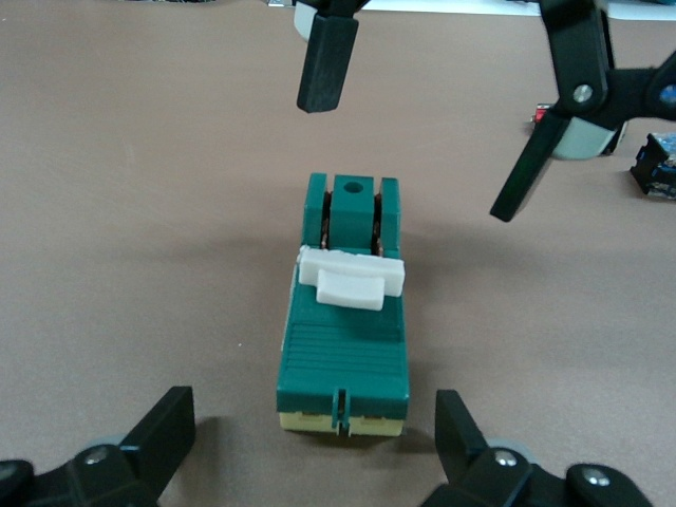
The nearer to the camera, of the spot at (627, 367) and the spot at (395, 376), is the spot at (395, 376).
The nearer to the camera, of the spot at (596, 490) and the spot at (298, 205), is the spot at (596, 490).
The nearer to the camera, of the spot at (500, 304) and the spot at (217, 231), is the spot at (500, 304).
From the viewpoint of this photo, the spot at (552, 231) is 241 mm away.
